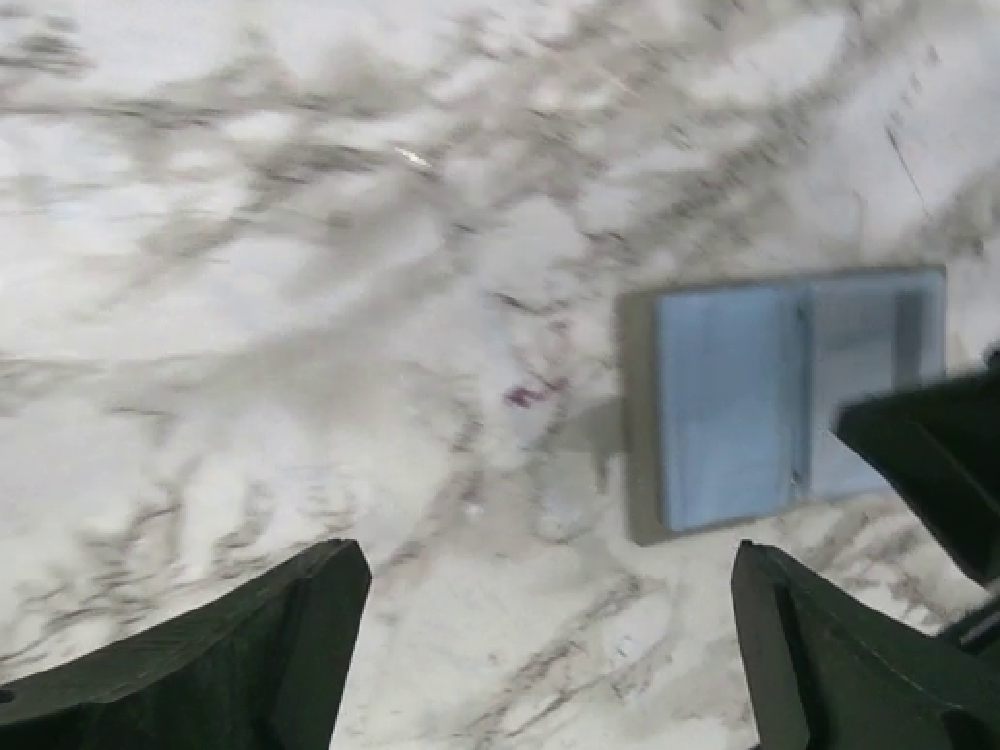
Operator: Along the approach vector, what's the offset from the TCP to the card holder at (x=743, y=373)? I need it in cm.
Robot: 14.2
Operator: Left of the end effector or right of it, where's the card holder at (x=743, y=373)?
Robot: right
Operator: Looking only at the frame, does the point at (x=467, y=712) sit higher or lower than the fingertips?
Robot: lower
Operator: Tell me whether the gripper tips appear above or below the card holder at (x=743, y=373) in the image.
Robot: below
